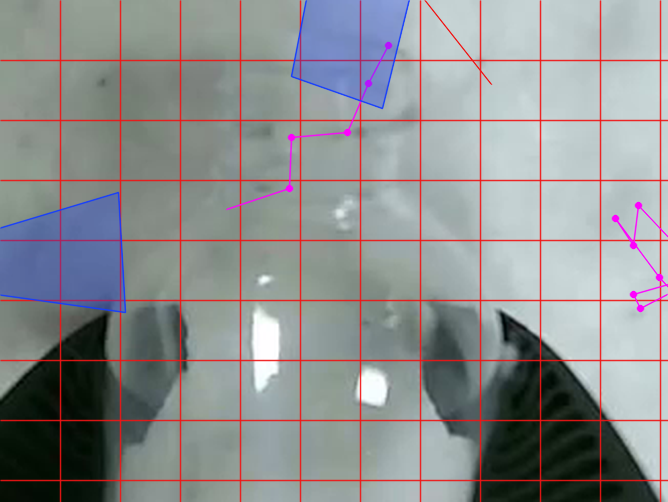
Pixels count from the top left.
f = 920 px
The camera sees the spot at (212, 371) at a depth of 13.9 cm.
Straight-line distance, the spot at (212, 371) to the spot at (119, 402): 1.5 cm.
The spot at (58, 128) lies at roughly 12.8 cm from the camera.
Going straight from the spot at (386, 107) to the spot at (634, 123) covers 3.6 cm.
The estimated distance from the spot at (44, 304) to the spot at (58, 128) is 2.6 cm.
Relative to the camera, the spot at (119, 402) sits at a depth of 12.9 cm.
